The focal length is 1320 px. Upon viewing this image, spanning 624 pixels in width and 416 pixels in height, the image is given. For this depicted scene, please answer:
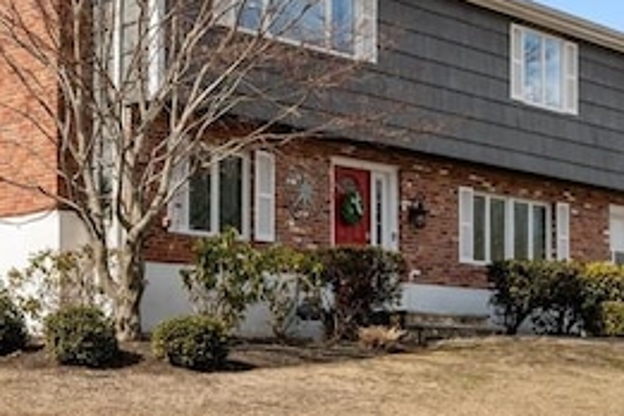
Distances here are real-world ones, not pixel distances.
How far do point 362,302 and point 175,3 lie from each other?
469cm

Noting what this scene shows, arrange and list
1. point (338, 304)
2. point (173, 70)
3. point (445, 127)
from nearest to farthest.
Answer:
1. point (173, 70)
2. point (338, 304)
3. point (445, 127)

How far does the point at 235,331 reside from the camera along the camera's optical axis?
1511 centimetres

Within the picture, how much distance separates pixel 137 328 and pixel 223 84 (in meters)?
2.97

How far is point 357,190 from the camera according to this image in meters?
19.2

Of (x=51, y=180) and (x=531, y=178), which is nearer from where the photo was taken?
(x=51, y=180)

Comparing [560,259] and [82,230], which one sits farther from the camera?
[560,259]

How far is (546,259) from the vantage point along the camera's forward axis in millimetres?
22585

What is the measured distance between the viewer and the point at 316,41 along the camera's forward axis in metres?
16.8

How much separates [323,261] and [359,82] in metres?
2.91

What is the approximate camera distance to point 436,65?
19718mm

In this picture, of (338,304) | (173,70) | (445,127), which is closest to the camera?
(173,70)

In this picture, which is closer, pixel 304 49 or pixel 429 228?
pixel 304 49

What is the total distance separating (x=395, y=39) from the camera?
18.7m

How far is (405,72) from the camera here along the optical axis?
19013mm

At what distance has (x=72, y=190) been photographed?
1487 cm

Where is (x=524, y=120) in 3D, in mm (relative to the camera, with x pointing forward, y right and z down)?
(21720, 3479, -1431)

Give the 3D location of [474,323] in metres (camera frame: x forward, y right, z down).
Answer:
(20.38, 2.49, 1.78)

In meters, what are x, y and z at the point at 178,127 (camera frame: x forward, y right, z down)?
(14.09, -1.44, -0.86)

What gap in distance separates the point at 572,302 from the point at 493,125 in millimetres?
3049

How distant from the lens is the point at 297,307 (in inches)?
635

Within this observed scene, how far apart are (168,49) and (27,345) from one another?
357cm

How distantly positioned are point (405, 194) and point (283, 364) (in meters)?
6.45
